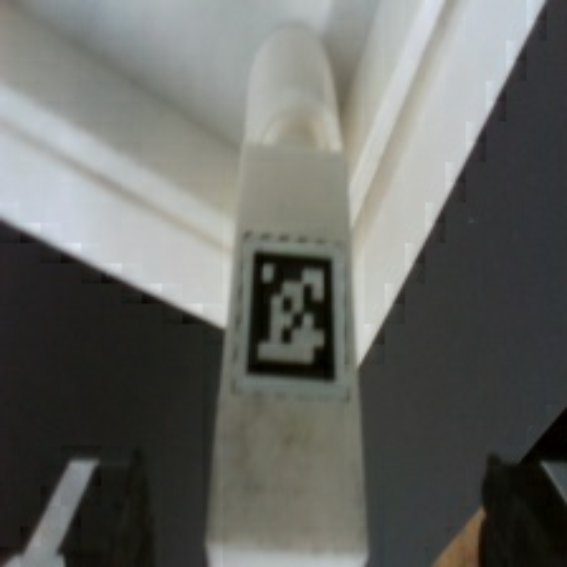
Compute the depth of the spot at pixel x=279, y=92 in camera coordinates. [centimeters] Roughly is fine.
Maybe 13 centimeters.

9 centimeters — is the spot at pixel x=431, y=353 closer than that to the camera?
no

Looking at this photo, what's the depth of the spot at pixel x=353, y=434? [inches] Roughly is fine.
The depth is 3 inches.

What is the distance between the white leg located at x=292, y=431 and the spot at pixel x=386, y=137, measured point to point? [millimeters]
Close to 70 millimeters.

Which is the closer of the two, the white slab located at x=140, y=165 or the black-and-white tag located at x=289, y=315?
The black-and-white tag is closer to the camera.

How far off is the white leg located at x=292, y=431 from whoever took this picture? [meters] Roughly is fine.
Estimated at 0.08 meters.

